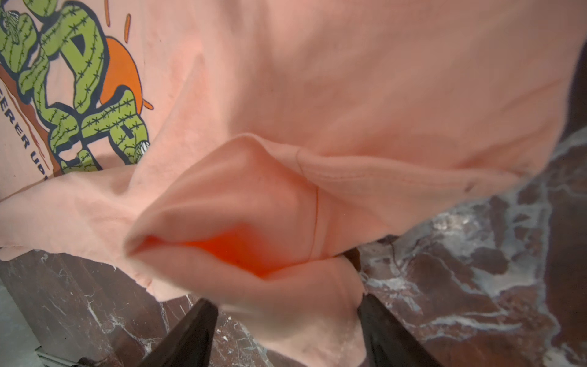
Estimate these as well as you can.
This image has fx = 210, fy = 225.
**Question:** What's the z-distance of the point at x=335, y=101 from the camera? Report lengths in cm. Just the number.
**Answer:** 9.5

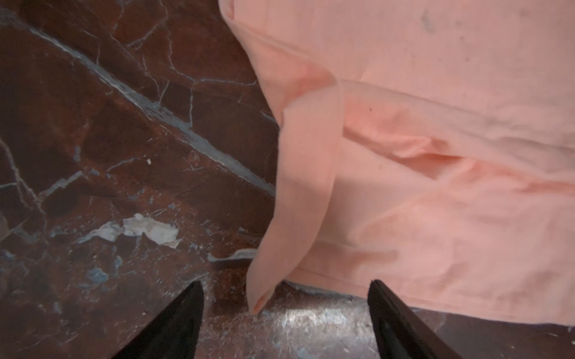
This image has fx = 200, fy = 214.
**Question:** What's the z-distance of the point at x=195, y=260 from the camera? Report lengths in cm. Just the number.
**Answer:** 11.4

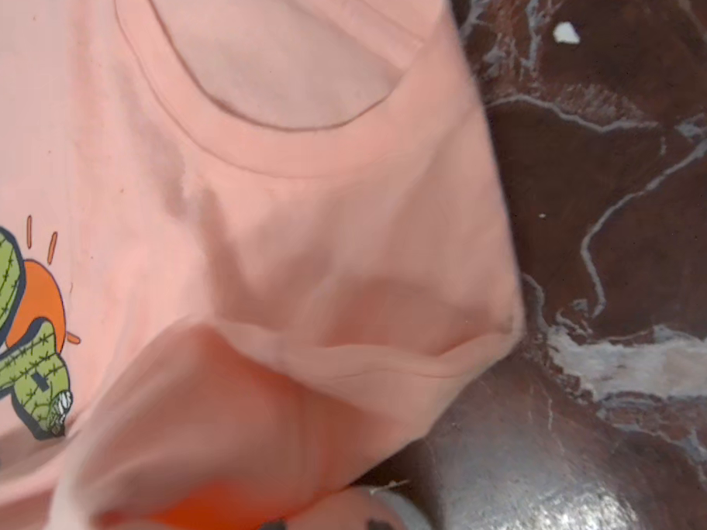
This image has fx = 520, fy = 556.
**Question:** What's the z-distance of the point at x=483, y=311 from the camera? Report lengths in cm. Just the number.
**Answer:** 17.0

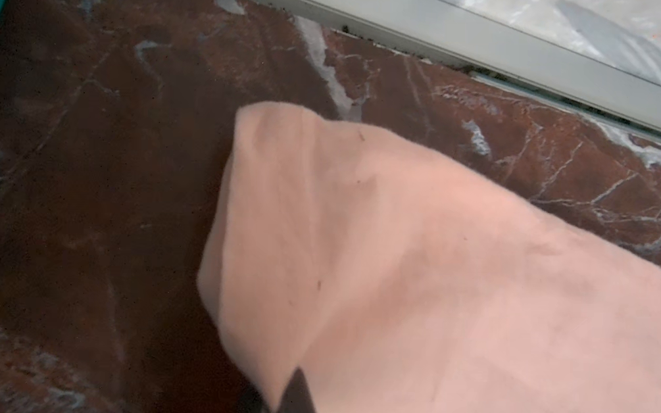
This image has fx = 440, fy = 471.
**Question:** What's the z-distance of the point at x=474, y=96 from the camera? Report lengths in cm. Just the number.
**Answer:** 17.2

